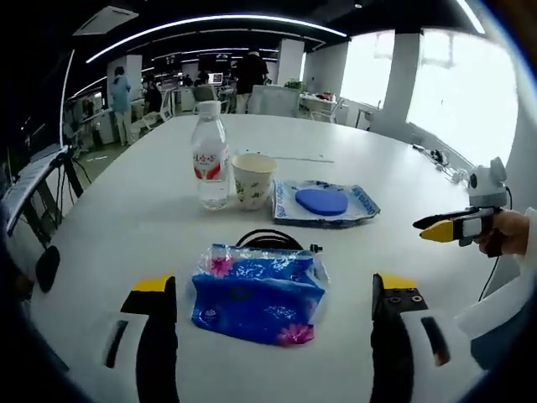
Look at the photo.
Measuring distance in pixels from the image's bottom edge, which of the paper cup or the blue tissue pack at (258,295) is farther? The paper cup.
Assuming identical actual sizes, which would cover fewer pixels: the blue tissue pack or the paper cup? The paper cup.
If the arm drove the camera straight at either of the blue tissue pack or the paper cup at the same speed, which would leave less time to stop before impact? The blue tissue pack.
